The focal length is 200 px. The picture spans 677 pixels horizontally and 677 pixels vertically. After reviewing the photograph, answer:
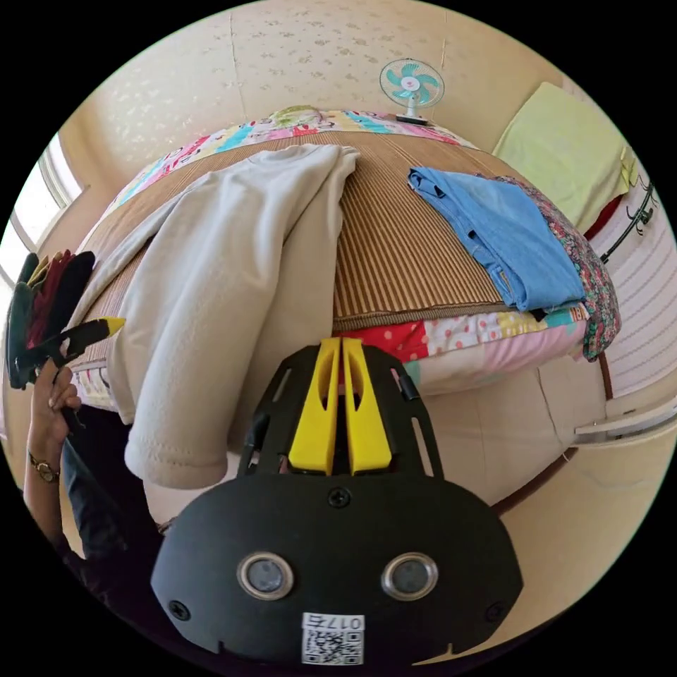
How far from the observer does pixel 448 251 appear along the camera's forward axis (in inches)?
11.11

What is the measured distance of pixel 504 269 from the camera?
0.767ft

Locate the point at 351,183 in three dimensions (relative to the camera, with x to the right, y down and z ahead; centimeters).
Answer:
(2.5, -36.8, 36.5)

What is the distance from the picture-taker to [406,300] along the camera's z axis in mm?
238

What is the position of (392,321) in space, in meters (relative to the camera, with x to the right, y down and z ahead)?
(0.061, -0.027, 0.227)

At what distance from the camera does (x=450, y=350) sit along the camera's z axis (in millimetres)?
232

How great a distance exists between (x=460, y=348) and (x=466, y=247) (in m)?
0.198

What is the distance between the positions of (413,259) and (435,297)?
7.0 centimetres

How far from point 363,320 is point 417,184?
37.0cm

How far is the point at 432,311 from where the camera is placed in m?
0.232

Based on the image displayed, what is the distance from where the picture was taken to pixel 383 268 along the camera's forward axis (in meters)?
0.259

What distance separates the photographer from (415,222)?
310 millimetres

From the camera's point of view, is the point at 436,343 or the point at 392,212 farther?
the point at 392,212

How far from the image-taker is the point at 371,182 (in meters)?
0.372

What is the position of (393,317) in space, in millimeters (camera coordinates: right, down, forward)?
(62, -32, 228)

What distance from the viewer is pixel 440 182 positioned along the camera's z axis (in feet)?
0.925

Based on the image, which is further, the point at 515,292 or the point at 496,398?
the point at 496,398

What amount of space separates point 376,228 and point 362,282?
0.415 ft

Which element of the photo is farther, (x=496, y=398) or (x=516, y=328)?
(x=496, y=398)

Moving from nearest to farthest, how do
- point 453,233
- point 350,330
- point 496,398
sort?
1. point 350,330
2. point 453,233
3. point 496,398

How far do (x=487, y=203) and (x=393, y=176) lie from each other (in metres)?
0.252

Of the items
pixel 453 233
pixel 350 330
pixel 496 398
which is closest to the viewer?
pixel 350 330

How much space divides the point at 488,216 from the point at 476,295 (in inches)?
6.58
